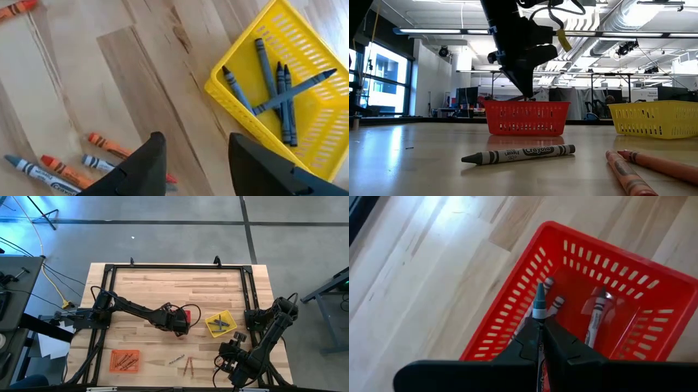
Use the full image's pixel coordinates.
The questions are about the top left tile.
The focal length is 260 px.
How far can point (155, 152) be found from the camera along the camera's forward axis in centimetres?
8.3

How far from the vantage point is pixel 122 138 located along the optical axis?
247mm

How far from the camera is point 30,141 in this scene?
22.5 cm

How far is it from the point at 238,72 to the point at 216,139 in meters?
0.077

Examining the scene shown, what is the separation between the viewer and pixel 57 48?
9.41 inches

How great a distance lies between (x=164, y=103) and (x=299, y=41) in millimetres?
153

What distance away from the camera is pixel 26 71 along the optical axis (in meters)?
0.230

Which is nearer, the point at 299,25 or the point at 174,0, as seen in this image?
the point at 299,25

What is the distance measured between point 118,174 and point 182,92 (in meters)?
0.203

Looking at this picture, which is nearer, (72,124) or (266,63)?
(72,124)

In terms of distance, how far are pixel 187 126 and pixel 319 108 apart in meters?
0.162

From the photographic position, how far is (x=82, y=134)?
0.237 metres

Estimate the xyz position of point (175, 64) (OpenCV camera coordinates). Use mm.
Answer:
(1, -34, 269)

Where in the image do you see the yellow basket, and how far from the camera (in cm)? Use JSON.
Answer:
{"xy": [302, 107], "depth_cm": 30.5}

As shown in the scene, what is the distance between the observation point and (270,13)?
0.258 metres

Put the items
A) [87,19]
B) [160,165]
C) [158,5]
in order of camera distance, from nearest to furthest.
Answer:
1. [160,165]
2. [87,19]
3. [158,5]

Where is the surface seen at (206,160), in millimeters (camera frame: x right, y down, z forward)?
(33, 64, 268)

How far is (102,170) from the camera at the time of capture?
23.7 centimetres
